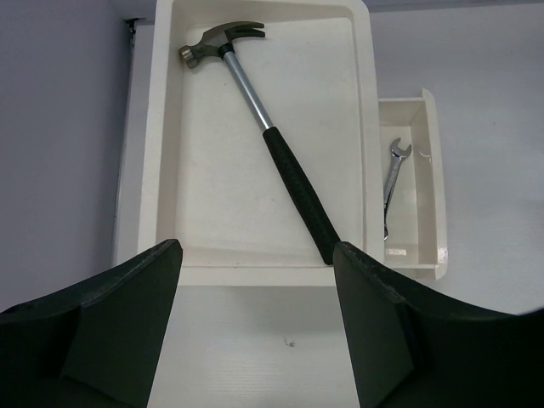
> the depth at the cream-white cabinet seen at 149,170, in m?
0.27 m or so.
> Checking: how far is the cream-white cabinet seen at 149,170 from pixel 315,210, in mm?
I get 138 mm.
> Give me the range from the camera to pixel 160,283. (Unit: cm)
I'd estimate 12 cm.
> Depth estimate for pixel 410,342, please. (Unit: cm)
It's roughly 7 cm from the lens.
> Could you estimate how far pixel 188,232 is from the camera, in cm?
It's 29 cm away.
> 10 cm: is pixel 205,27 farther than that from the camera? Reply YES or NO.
YES
